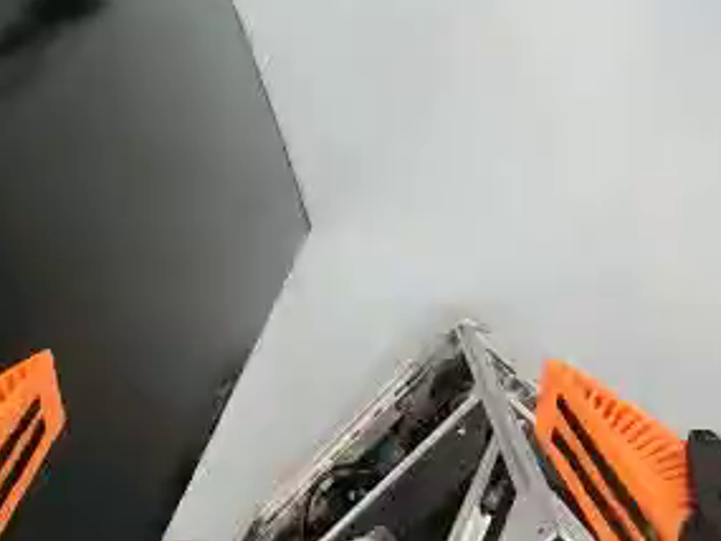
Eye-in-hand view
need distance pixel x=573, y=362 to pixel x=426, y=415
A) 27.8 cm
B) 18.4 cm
A
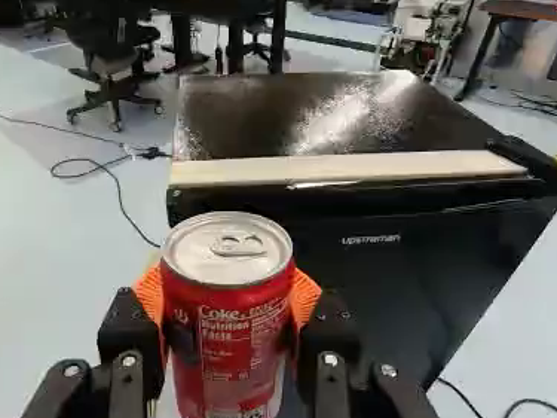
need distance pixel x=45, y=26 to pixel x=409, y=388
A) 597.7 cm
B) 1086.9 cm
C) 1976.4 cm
A
